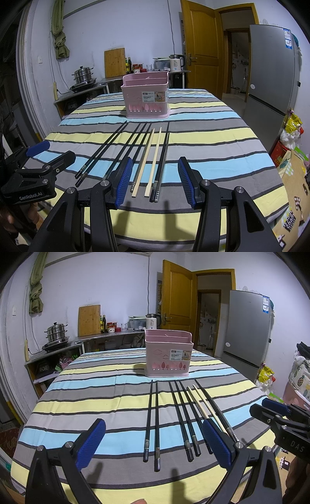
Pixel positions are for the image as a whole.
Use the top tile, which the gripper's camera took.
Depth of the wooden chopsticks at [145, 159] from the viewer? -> 23.7 centimetres
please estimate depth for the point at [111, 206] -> 6.1 centimetres
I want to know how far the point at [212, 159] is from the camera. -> 21.7 centimetres
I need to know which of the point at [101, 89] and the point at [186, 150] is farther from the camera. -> The point at [101, 89]
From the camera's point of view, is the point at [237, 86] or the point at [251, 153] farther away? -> The point at [237, 86]
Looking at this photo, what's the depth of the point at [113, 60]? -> 144.9 centimetres
